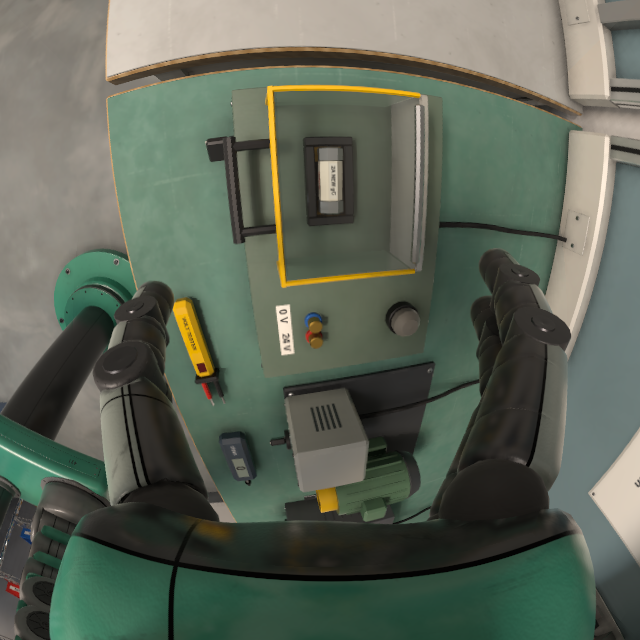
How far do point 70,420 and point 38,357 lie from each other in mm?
445

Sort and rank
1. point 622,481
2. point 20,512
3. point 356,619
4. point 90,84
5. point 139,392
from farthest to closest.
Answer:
1. point 20,512
2. point 90,84
3. point 622,481
4. point 139,392
5. point 356,619

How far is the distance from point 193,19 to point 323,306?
0.373 m

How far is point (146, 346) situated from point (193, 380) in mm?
395

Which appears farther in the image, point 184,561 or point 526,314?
point 526,314

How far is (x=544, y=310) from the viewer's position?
7.3 cm

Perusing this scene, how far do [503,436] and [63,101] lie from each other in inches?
57.61

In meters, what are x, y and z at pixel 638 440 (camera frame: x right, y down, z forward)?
(0.535, 0.203, 0.304)

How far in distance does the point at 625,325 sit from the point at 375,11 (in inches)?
23.30

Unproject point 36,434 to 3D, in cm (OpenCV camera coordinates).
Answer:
(-59.7, 24.1, 43.9)

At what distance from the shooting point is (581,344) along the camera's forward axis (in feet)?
1.477

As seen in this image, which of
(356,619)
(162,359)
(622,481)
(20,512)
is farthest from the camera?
(20,512)

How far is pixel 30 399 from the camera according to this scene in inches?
21.12

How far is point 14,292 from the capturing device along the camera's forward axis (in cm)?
97.3

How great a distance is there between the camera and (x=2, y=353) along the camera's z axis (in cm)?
107.6

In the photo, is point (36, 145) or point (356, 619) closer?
point (356, 619)

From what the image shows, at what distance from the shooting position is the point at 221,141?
0.864 feet

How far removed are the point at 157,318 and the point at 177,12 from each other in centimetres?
37.9

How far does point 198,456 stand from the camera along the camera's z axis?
164.4cm

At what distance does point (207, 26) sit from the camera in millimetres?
227

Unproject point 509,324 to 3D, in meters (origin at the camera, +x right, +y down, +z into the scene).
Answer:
(0.053, 0.001, 0.077)

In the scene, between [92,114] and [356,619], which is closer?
[356,619]

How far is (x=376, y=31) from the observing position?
262 millimetres
